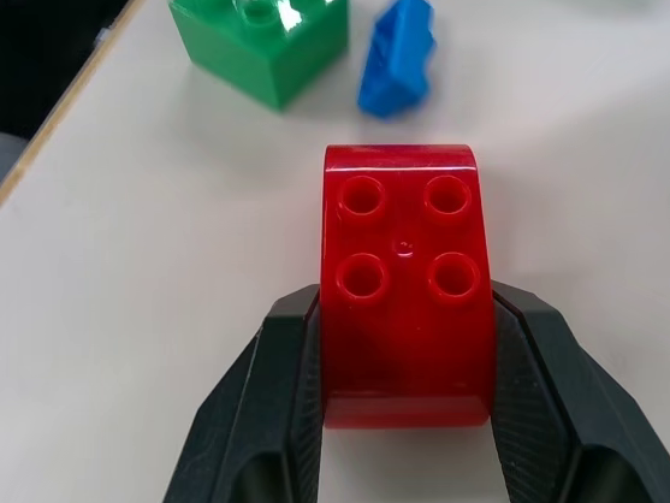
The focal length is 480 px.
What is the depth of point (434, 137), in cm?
12.2
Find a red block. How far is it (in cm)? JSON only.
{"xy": [407, 312], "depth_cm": 8.1}
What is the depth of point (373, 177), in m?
0.09
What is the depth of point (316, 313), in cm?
8.1
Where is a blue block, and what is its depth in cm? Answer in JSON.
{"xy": [393, 81], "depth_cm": 11.2}
